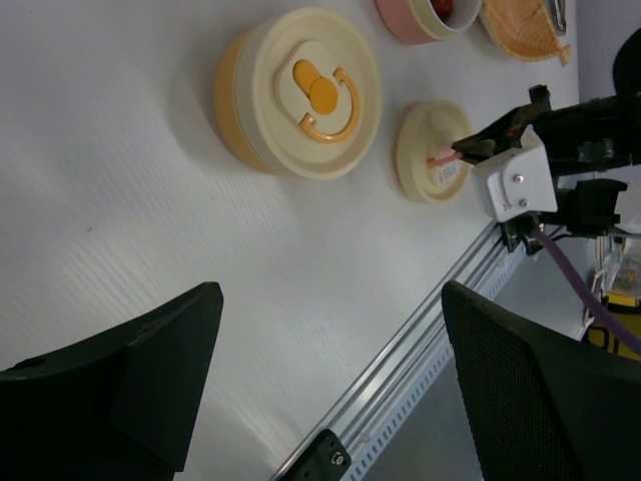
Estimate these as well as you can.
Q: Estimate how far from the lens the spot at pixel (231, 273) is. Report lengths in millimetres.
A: about 322 millimetres
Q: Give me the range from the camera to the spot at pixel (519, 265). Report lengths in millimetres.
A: about 696 millimetres
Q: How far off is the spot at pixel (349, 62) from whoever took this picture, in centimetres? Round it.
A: about 28 centimetres
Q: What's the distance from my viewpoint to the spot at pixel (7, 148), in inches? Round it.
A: about 8 inches
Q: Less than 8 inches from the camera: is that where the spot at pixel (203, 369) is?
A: yep
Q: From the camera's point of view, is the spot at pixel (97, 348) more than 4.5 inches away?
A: nope
